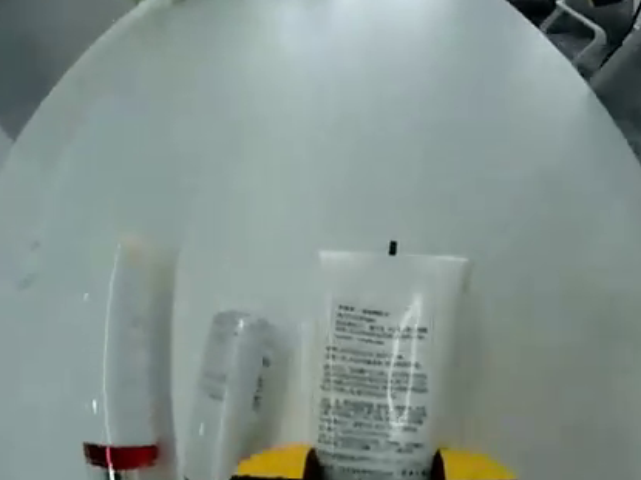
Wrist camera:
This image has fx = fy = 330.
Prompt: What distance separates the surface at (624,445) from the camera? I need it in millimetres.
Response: Approximately 87 millimetres

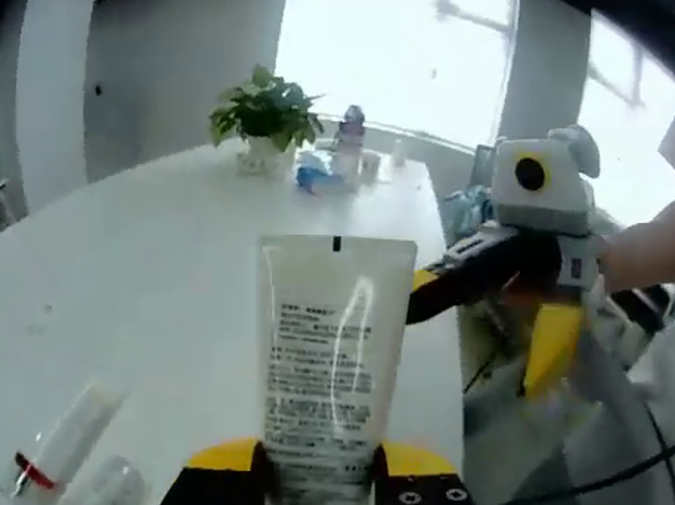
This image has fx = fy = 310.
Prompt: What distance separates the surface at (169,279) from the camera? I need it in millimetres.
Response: Approximately 435 millimetres

